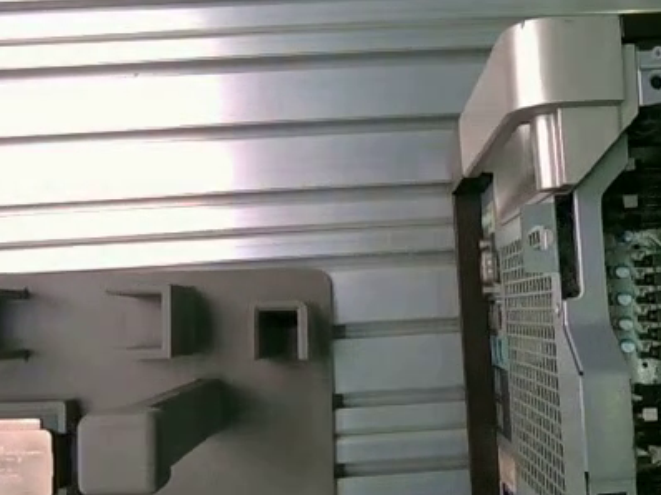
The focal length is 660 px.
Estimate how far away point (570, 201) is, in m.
0.23
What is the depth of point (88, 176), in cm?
37.9
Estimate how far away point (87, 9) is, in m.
0.38
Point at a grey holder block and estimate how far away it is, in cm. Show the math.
Position in the image: (132, 444)
Edges: (139, 403), (165, 484)
Apparent size = sqrt((165 - 139)^2 + (484 - 403)^2) = 85 px
Actual size: about 3.1 cm
Distance = focal length * actual size / apparent size = 660 * 3.1 / 85 = 24.1 cm
